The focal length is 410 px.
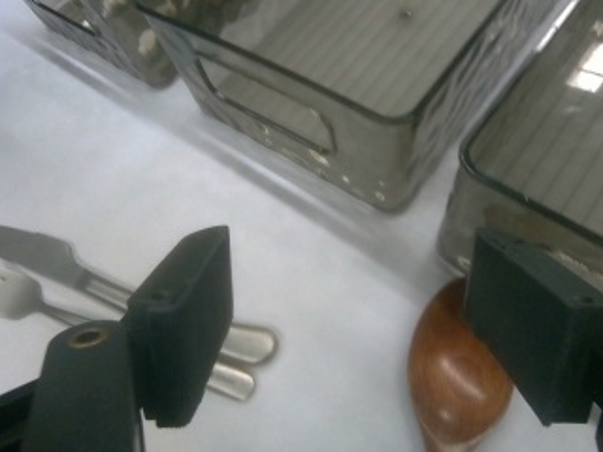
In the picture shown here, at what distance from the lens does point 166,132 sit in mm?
262

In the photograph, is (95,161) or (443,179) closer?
(443,179)

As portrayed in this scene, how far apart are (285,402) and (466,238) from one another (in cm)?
10.5

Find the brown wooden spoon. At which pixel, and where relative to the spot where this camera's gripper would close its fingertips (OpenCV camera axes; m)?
(458,377), offset (0.051, 0.054, 0.048)

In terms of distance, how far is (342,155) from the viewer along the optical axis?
185 millimetres

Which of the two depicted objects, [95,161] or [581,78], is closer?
[581,78]

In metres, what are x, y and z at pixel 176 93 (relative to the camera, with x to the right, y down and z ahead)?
(-0.084, -0.089, 0.276)

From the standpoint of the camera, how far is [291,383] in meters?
0.185

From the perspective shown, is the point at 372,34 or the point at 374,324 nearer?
the point at 374,324

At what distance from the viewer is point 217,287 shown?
86 millimetres

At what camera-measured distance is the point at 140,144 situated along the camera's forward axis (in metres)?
0.262

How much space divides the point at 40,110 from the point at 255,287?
21.5 cm

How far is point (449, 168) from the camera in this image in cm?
21.5

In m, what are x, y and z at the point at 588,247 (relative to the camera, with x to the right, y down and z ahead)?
(0.081, 0.006, 0.113)

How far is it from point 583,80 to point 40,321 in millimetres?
323

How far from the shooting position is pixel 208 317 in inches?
3.15

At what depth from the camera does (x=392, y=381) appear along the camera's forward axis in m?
0.177

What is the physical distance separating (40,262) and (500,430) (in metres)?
0.248
